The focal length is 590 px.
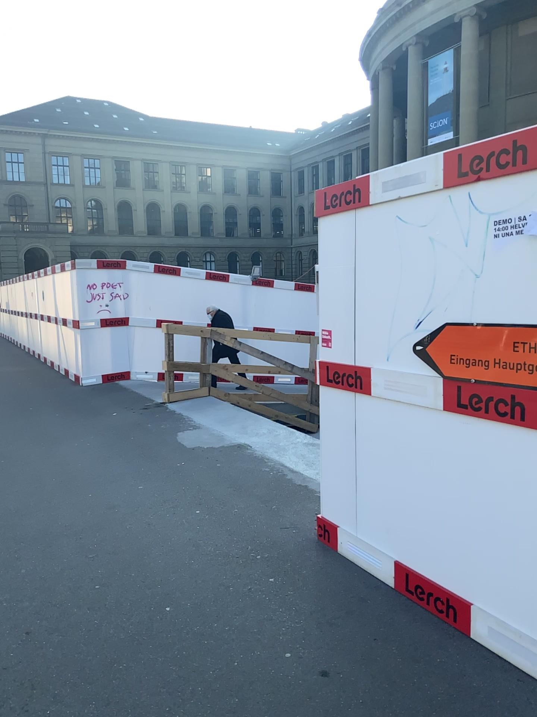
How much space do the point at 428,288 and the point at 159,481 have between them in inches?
115

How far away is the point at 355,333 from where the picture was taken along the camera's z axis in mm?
3213

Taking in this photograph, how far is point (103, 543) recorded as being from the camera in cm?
364

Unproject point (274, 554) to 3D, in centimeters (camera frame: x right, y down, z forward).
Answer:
(4, 118, 344)

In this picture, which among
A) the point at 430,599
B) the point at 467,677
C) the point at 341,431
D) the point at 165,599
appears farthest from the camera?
the point at 341,431

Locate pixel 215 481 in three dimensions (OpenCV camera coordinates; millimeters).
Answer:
(-414, 1043, 4723)

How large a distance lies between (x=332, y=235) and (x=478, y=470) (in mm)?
1483

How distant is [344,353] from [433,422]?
73cm

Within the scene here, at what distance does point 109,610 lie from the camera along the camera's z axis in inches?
114

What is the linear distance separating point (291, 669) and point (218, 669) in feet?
0.98

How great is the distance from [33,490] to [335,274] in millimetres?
2964

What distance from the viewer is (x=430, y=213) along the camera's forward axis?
2650 mm

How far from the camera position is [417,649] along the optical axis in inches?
98.3

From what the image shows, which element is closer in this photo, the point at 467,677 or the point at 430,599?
the point at 467,677

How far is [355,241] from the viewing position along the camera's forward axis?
3131mm

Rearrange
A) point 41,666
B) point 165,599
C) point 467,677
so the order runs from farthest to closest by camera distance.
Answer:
point 165,599
point 41,666
point 467,677

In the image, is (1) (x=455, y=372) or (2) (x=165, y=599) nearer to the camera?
(1) (x=455, y=372)

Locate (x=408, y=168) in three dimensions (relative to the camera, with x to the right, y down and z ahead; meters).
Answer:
(0.65, -0.85, 2.75)

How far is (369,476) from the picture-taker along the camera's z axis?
3178mm

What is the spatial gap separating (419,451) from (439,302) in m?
0.72

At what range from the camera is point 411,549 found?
2912 millimetres

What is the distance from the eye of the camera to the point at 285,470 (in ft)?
16.3
